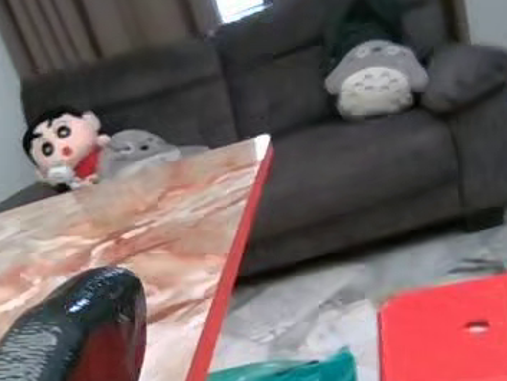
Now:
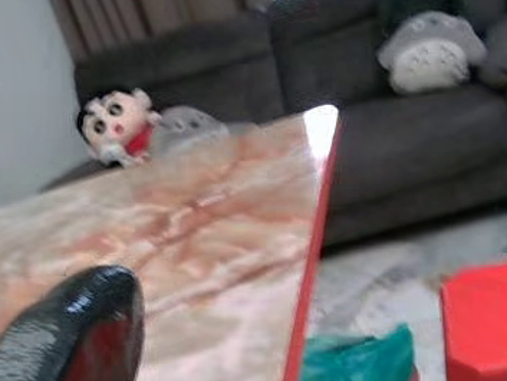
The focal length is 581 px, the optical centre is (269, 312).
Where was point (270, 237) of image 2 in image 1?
[183, 275]
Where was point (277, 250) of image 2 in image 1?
[188, 289]
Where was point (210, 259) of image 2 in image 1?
hidden
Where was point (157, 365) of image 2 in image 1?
out of view
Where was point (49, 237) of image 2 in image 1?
out of view
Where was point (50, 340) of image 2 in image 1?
on the gripper
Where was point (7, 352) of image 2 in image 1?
on the gripper
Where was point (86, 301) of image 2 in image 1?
on the gripper
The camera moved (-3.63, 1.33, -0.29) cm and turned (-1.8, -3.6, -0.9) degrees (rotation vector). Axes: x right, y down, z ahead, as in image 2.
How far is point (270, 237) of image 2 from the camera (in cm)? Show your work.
In image 1: (183, 275)
Lens distortion: small
With the camera's turn undone = (183, 275) rotated by (1.8, 3.6, 0.9) degrees = (221, 256)
Disparity in x = 221 - 270 = -49 px
Pixels from centre = 221 - 269 = -48 px
Depth = (focal length * move right - pixels from centre * move ahead) / disparity = (581 * (-3.63) - (-48) * (-0.29)) / (-49) = (-2109.03 - 13.92) / (-49) = -2122.95 / (-49) = 43.3 cm
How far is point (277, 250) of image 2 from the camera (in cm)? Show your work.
In image 1: (188, 289)
Lens distortion: small
With the camera's turn undone = (188, 289) rotated by (1.8, 3.6, 0.9) degrees = (225, 270)
Disparity in x = 225 - 277 = -52 px
Pixels from centre = 225 - 269 = -44 px
Depth = (focal length * move right - pixels from centre * move ahead) / disparity = (581 * (-3.63) - (-44) * (-0.29)) / (-52) = (-2109.03 - 12.76) / (-52) = -2121.79 / (-52) = 40.8 cm
